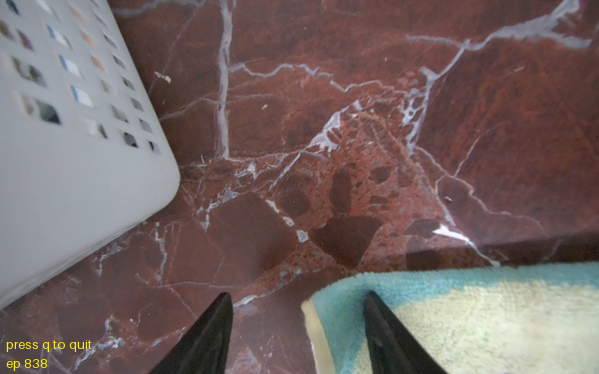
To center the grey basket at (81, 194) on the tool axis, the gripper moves 61 millimeters to the left and 59 millimeters up.
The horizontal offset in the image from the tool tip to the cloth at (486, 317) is 74 millimeters to the right.
